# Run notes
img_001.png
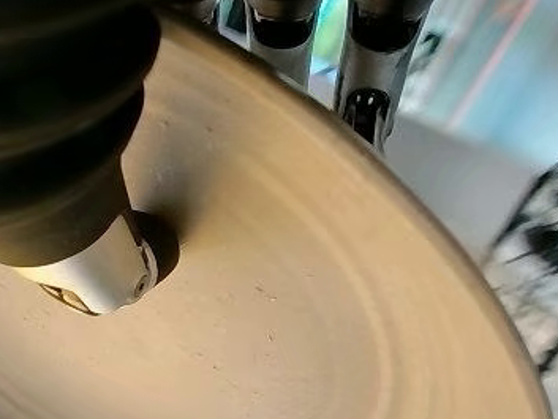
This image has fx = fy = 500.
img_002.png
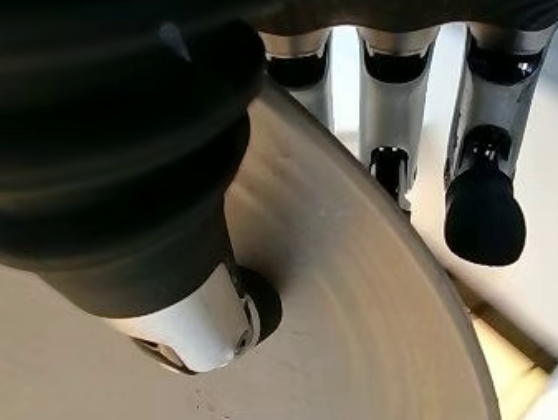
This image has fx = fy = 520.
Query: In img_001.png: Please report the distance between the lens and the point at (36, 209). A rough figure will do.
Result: 6 cm
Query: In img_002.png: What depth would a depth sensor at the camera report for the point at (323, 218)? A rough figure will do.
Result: 10 cm
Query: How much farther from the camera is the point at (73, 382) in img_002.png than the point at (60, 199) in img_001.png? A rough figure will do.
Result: 10 cm
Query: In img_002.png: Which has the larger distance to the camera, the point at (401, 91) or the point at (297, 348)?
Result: the point at (401, 91)
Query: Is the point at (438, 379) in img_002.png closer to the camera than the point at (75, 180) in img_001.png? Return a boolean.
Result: false
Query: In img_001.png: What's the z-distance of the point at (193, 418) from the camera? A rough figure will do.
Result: 16 cm
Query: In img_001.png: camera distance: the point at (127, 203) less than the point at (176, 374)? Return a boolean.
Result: true
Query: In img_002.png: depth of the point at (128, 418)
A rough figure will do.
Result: 16 cm
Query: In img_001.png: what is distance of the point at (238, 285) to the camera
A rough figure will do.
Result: 12 cm
